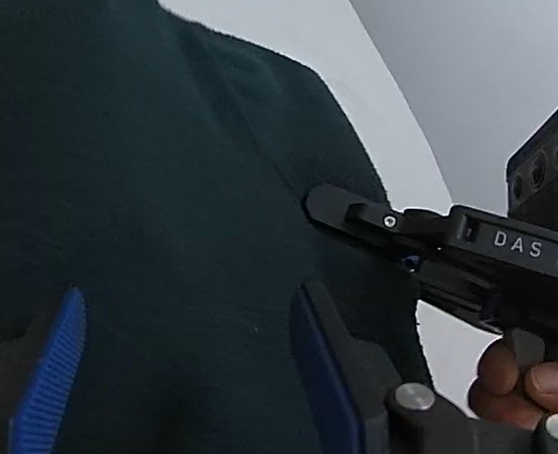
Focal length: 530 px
measured depth of pixel (x=531, y=320): 0.21 m
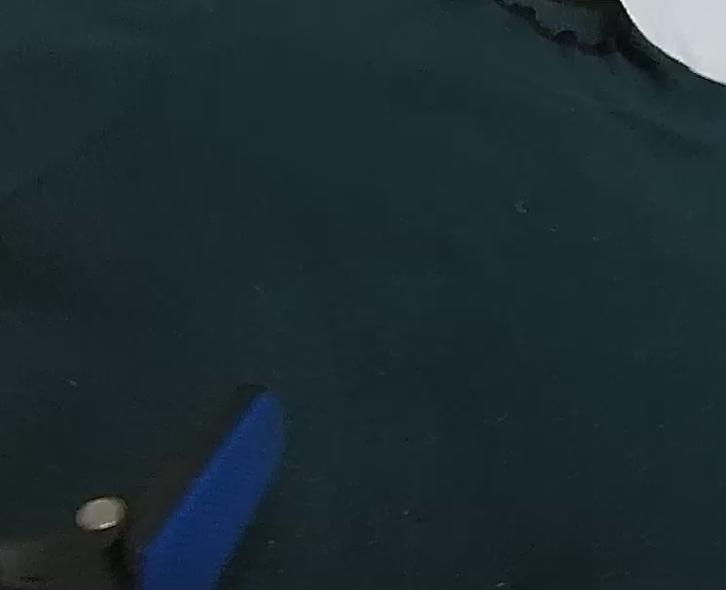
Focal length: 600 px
measured depth of pixel (x=368, y=368): 0.17 m
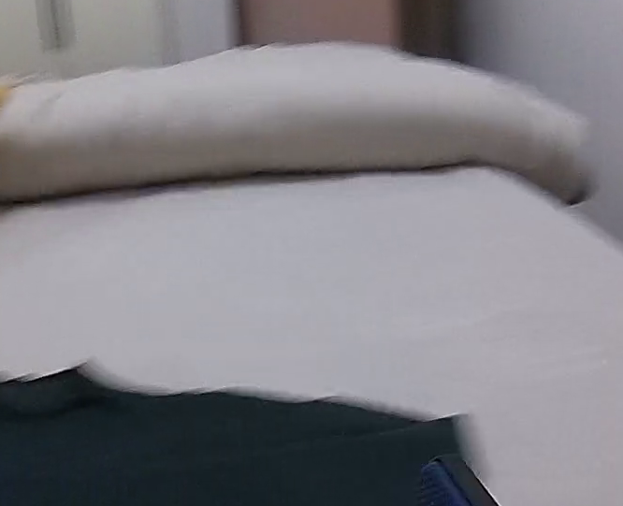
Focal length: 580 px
measured depth of pixel (x=170, y=161): 0.84 m
